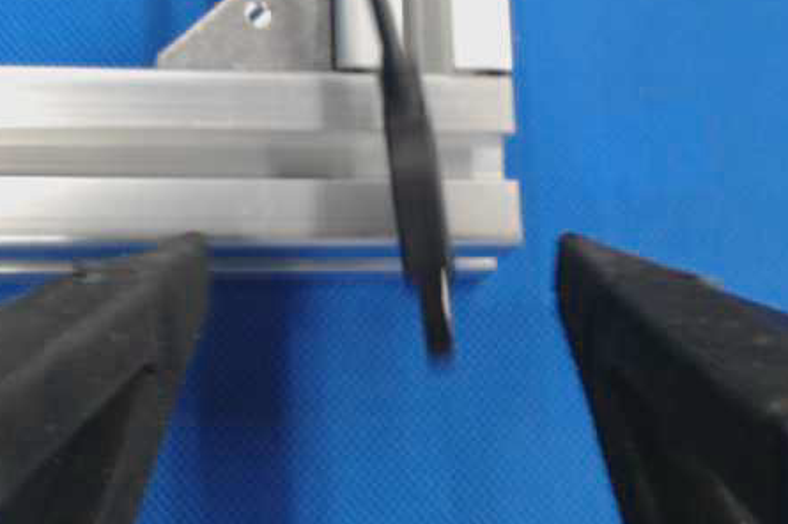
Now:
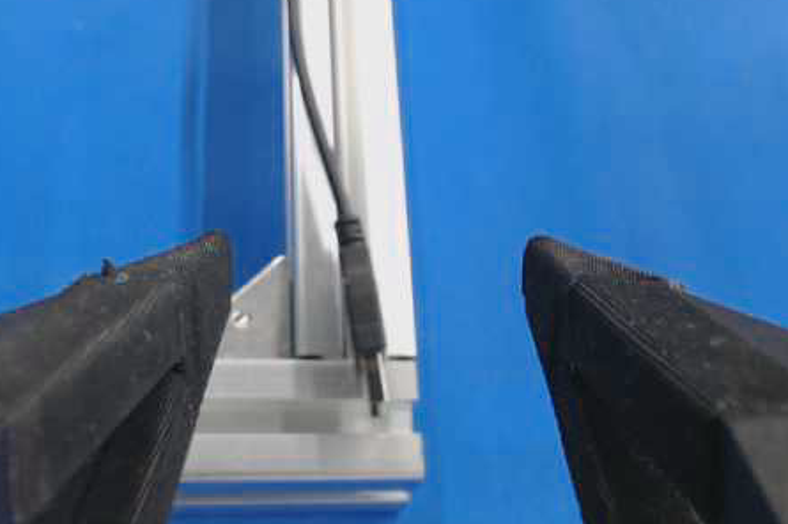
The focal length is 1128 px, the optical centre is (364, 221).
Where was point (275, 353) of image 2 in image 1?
[308, 63]
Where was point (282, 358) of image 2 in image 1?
[318, 71]
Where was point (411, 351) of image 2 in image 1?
[504, 62]
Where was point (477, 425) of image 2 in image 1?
[589, 165]
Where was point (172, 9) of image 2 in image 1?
out of view
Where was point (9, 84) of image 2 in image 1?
out of view
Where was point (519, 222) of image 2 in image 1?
out of view
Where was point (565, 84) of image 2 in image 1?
out of view
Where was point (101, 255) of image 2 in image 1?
out of view
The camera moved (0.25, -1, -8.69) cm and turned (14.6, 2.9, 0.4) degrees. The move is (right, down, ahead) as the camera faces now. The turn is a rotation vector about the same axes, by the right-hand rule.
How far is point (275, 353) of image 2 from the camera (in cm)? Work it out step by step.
Match in image 1: (308, 63)
Lens distortion: small
Without the rotation = (308, 63) rotated by (-14.6, -2.9, -0.4) degrees = (250, 353)
Disparity in x = 250 - 275 = -25 px
Pixels from centre = 250 - 364 = -114 px
Depth = (focal length * move right - pixels from centre * move ahead) / disparity = (1128 * 0.25 - (-114) * (-8.69)) / (-25) = (282 - 990.66) / (-25) = -708.66 / (-25) = 28.3 cm
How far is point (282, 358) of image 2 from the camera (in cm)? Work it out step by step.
Match in image 1: (318, 71)
Lens distortion: small
Without the rotation = (318, 71) rotated by (-14.6, -2.9, -0.4) degrees = (260, 361)
Disparity in x = 260 - 282 = -22 px
Pixels from centre = 260 - 364 = -104 px
Depth = (focal length * move right - pixels from centre * move ahead) / disparity = (1128 * 0.25 - (-104) * (-8.69)) / (-22) = (282 - 903.76) / (-22) = -621.76 / (-22) = 28.3 cm
